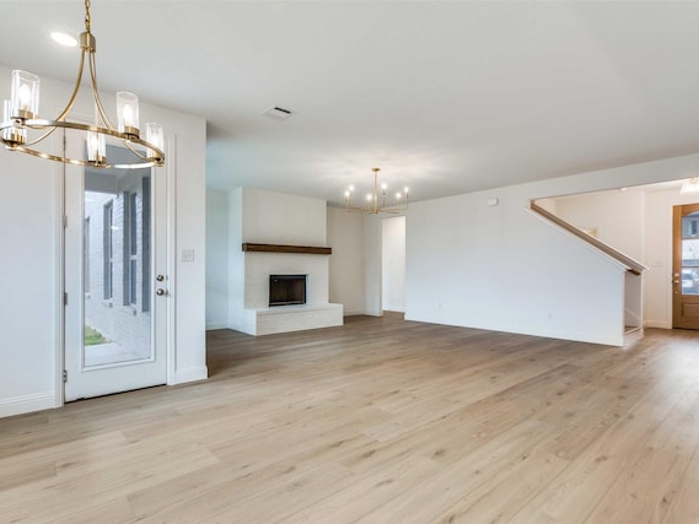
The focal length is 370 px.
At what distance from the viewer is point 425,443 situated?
236cm

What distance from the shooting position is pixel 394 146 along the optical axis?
4.40m

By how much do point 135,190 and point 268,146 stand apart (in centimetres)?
163

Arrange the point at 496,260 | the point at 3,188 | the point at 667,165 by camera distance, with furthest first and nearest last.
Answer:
the point at 496,260 > the point at 667,165 > the point at 3,188

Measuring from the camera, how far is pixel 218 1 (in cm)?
205

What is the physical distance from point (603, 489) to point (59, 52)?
4.31m

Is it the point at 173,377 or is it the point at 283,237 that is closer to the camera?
the point at 173,377

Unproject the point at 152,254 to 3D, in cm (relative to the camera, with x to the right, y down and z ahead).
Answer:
(-184, -7, 343)

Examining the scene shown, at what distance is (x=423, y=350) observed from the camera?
5.05 m

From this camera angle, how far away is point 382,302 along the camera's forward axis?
939 centimetres

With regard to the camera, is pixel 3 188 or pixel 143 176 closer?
pixel 3 188

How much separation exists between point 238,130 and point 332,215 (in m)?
4.78

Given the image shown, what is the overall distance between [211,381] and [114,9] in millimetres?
3065

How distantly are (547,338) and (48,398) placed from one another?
6.37 meters

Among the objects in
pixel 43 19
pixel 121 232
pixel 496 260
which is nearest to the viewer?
pixel 43 19

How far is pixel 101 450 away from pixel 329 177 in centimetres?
461

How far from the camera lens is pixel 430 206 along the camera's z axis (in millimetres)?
7726

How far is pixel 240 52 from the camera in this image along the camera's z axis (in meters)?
2.51

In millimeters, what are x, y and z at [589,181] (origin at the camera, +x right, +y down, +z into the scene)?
(3658, -1239, 5560)

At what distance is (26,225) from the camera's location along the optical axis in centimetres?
286

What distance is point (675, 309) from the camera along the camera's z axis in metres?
6.94

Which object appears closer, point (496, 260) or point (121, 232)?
point (121, 232)

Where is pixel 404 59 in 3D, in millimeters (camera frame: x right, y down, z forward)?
(392, -1439, 2590)
